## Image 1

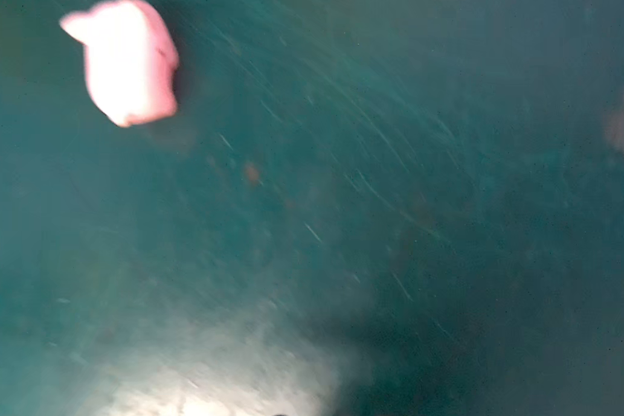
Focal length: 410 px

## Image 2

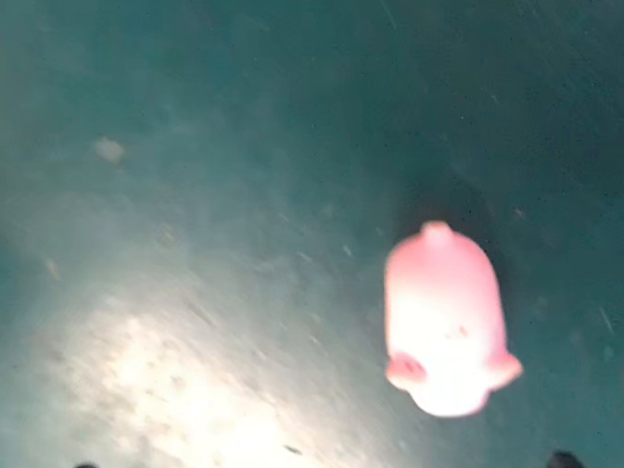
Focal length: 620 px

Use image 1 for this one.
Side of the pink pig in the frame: left.
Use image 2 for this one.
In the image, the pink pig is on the right.
